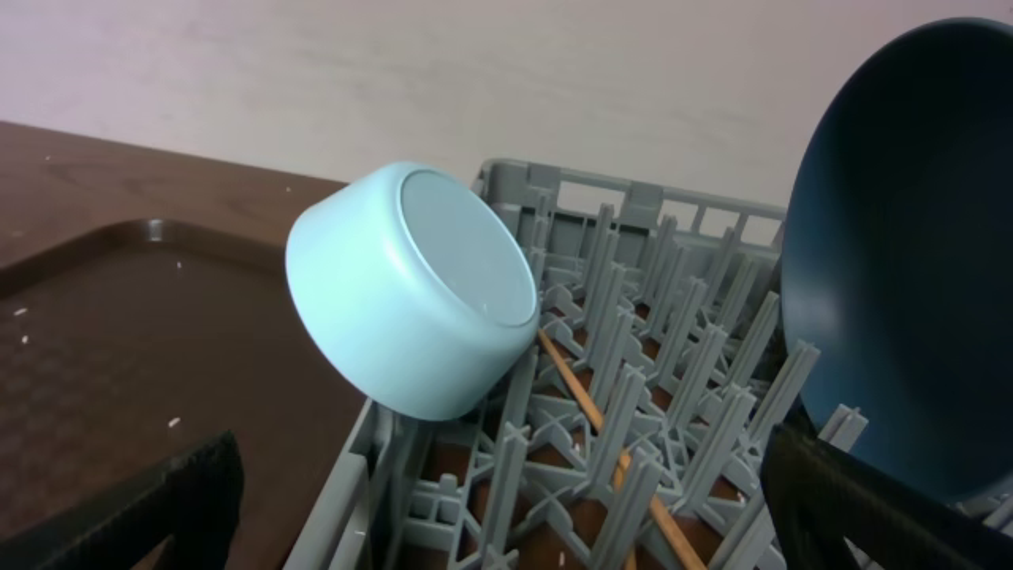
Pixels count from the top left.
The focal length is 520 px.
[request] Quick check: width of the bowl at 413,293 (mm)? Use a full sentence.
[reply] The estimated width of the bowl at 413,293 is 102 mm.
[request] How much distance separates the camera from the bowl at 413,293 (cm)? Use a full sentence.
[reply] The bowl at 413,293 appears at a camera distance of 18.1 cm.
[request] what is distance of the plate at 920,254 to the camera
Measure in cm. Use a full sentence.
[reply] From the lens, the plate at 920,254 is about 25.7 cm away.
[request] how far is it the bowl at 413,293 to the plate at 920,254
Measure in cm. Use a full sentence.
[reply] Measured in 3D, the distance from the bowl at 413,293 to the plate at 920,254 is 25.4 cm.
